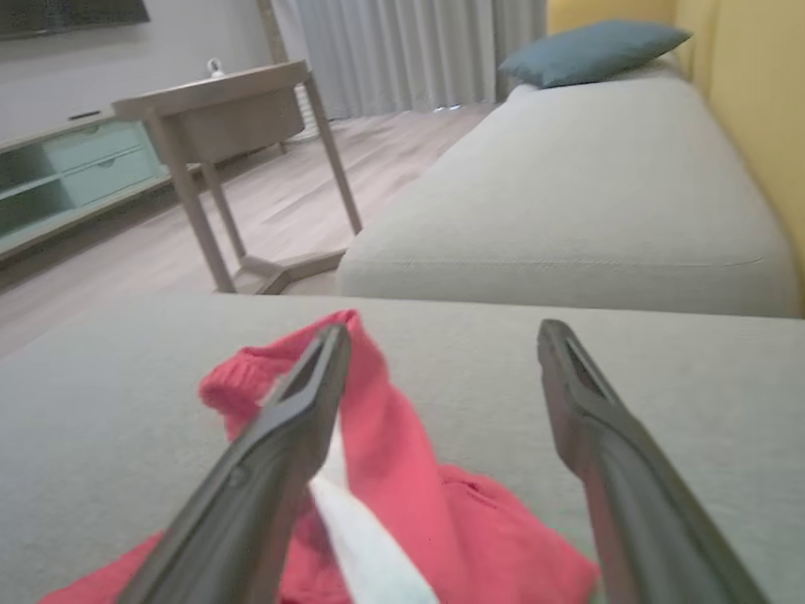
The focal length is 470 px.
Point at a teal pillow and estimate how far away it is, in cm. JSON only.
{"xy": [586, 54], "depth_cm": 142.6}
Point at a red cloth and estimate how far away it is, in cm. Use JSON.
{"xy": [489, 557], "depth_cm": 17.2}
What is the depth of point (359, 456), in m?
0.189
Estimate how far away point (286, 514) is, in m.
0.074
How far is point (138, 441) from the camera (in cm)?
31.0
